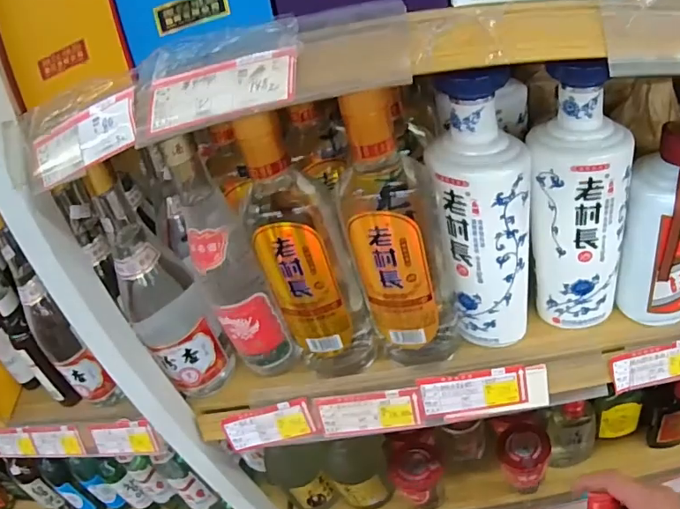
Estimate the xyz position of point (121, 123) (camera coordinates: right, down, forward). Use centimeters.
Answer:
(-13.8, -7.9, 30.6)

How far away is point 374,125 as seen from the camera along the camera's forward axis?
0.350 m

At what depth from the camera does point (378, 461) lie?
64.3 centimetres

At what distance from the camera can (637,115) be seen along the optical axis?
0.423m

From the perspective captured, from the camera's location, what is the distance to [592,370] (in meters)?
0.428

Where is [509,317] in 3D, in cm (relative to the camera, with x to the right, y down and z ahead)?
(14.3, 5.4, 44.1)

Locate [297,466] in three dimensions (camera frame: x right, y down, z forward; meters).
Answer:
(-0.067, 0.266, 0.663)

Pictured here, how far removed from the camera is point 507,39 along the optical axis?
264 mm

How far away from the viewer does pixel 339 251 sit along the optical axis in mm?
435

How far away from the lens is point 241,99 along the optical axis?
0.283m

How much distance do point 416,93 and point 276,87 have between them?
0.663ft

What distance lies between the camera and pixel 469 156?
36.0cm

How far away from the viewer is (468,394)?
44.6 centimetres
